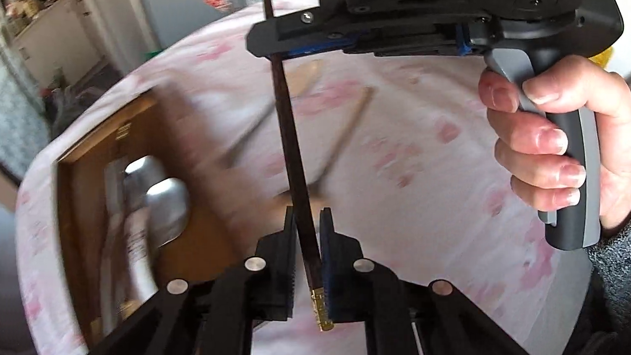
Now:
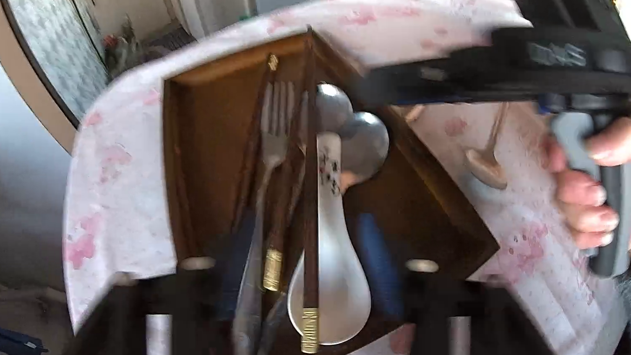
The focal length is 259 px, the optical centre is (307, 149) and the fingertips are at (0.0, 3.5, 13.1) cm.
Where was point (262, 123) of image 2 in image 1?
[107, 200]
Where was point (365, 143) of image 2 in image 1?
[166, 209]
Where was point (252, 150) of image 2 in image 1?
[103, 224]
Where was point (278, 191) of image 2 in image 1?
[117, 255]
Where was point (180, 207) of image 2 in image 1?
[70, 272]
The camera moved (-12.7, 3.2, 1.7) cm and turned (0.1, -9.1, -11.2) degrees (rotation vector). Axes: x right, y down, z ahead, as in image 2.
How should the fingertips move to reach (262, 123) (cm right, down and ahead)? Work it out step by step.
Same point in image 1: (107, 200)
Lens distortion: too large to triangulate
Depth ~ 20.0 cm
Right of the camera = (x - centre x) * depth / focal length = (262 - 307) * 20.0 / 259 = -3.5 cm
Down from the camera = (y - centre y) * depth / focal length = (123 - 149) * 20.0 / 259 = -2.0 cm
From the fingertips = (right, down, depth) - fingertips = (-3.5, -2.0, 20.0) - (0.0, 3.5, 13.1) = (-3.5, -5.5, 6.9) cm
Would the fingertips close on that exact spot? no
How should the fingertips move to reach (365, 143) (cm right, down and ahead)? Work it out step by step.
Same point in image 1: (166, 209)
Lens distortion: too large to triangulate
Depth ~ 17.2 cm
Right of the camera = (x - centre x) * depth / focal length = (365 - 307) * 17.2 / 259 = 3.9 cm
Down from the camera = (y - centre y) * depth / focal length = (143 - 149) * 17.2 / 259 = -0.4 cm
From the fingertips = (right, down, depth) - fingertips = (3.9, -0.4, 17.2) - (0.0, 3.5, 13.1) = (3.9, -3.9, 4.1) cm
Would the fingertips close on that exact spot? no
